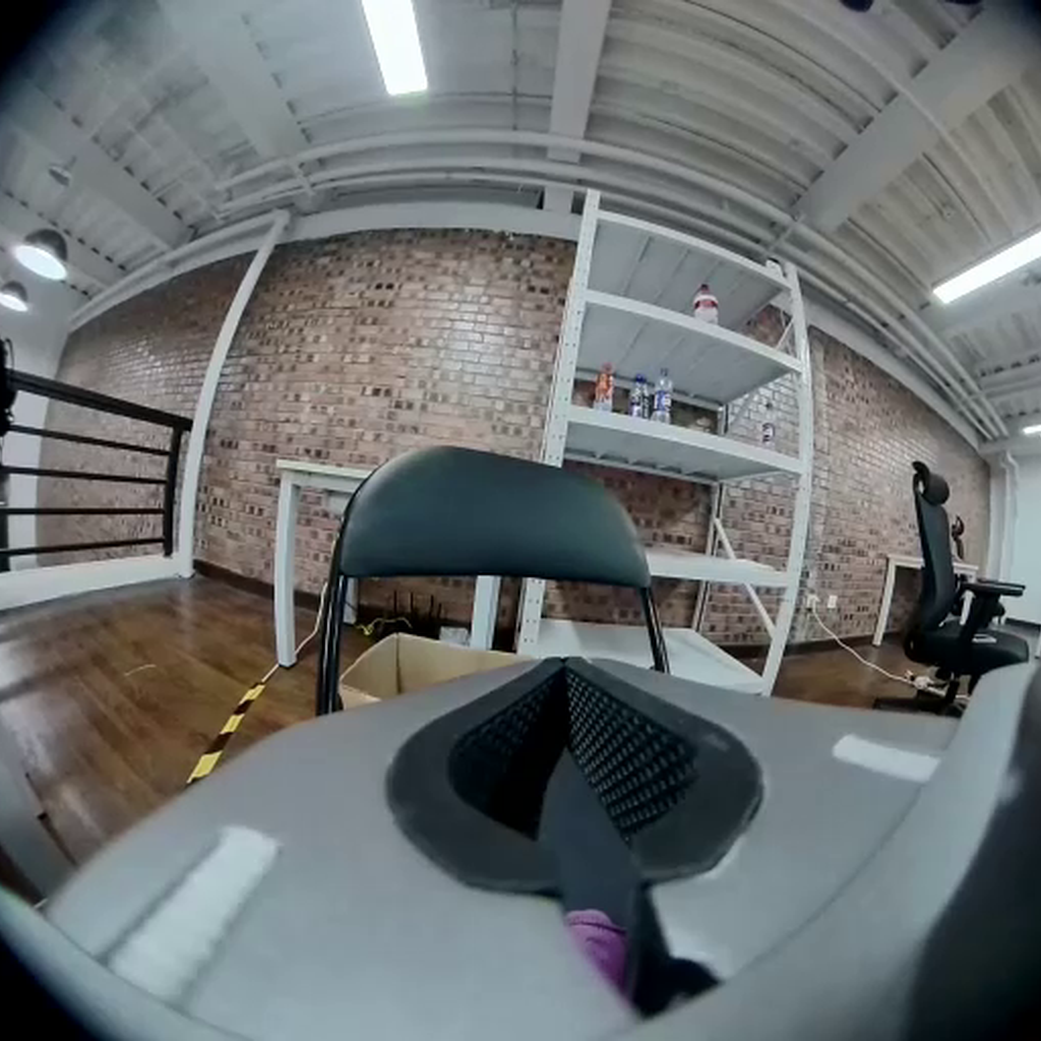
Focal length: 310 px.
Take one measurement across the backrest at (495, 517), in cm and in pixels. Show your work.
Real size ≈ 16.9 cm
Edge pixels: (493, 574), (498, 456)
Size in the image = √((498 - 493)² + (574 - 456)²) = 118 px
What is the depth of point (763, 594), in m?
1.650
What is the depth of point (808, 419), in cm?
98.8
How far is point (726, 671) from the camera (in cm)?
105.7
